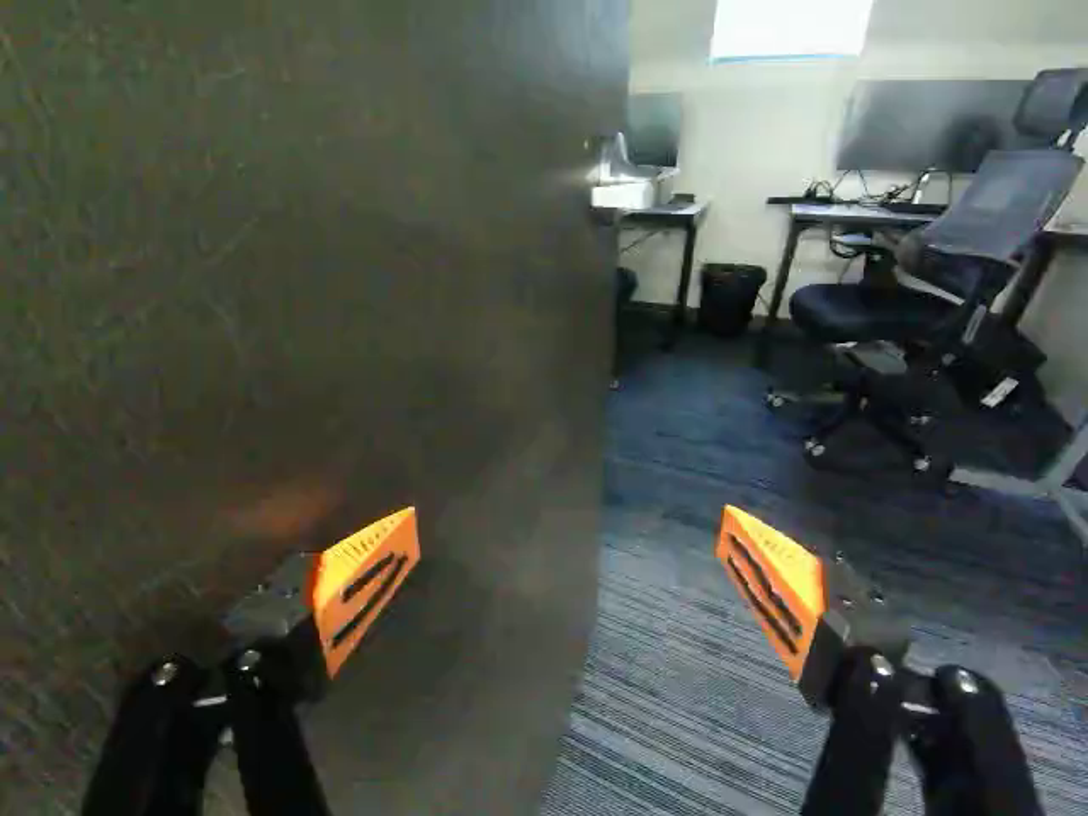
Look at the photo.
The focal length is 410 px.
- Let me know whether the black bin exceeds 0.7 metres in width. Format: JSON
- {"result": false}
